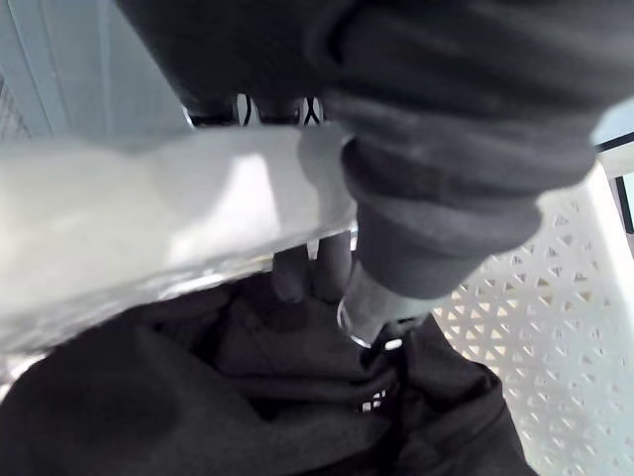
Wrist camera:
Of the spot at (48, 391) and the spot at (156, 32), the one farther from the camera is the spot at (48, 391).
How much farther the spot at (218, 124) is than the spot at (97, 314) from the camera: 2.2 cm.
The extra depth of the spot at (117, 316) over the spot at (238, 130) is 4.2 cm.
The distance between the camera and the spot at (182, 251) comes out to 6.6 cm.
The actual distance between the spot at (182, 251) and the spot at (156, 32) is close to 4.7 cm.
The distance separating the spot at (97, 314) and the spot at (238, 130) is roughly 5.9 cm.
